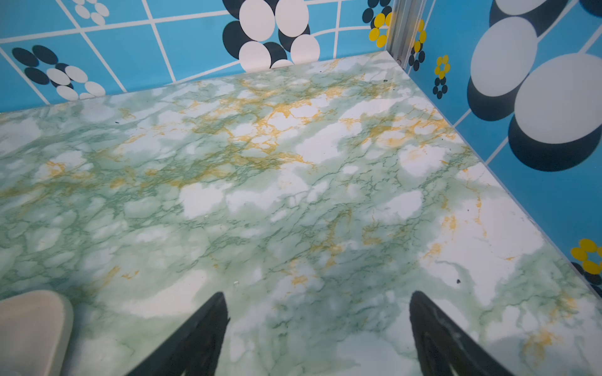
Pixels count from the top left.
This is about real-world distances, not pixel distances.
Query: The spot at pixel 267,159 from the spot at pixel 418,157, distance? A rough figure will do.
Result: 17 cm.
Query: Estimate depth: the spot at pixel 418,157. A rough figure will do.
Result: 24 cm.
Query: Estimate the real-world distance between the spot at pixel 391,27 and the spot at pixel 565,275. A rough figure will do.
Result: 41 cm.
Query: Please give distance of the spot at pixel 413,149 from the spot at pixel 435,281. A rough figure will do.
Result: 14 cm.
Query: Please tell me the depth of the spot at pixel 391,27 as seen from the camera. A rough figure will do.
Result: 39 cm.
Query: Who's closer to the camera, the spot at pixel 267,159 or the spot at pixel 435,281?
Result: The spot at pixel 435,281.
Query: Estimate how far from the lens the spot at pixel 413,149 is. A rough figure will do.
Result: 25 cm.
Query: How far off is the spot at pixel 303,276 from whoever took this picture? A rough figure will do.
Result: 18 cm.
